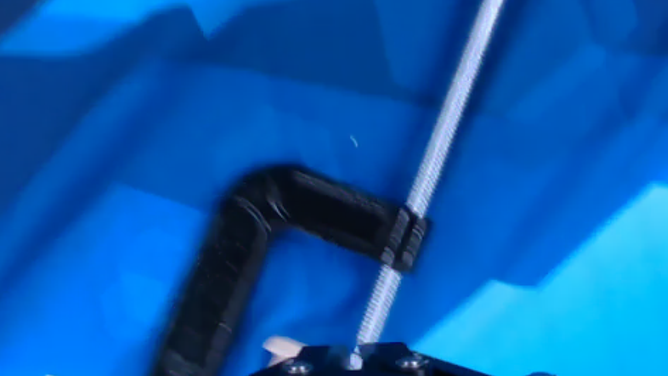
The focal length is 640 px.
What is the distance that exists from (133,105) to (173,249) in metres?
0.10

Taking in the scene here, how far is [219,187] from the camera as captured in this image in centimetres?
41.5

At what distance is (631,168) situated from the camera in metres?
0.41

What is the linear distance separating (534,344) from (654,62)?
20.1 cm

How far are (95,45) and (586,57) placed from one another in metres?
0.31

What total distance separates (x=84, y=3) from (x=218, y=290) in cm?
19.9

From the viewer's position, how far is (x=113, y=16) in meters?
0.41

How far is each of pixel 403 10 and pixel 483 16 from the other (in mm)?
51

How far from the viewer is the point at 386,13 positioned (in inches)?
16.01

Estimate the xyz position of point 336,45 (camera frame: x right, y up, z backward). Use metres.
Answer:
(0.002, 0.091, -0.408)

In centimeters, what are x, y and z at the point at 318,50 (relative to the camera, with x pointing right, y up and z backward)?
(-1.0, 8.8, -40.8)

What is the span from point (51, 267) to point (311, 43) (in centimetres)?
21.9

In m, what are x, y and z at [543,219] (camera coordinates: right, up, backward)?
(0.138, -0.021, -0.416)

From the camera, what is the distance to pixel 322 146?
16.24 inches

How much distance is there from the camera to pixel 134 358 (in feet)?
1.38

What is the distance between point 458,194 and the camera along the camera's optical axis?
1.362ft

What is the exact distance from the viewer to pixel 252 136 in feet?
1.35

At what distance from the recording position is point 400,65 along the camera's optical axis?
40.9cm
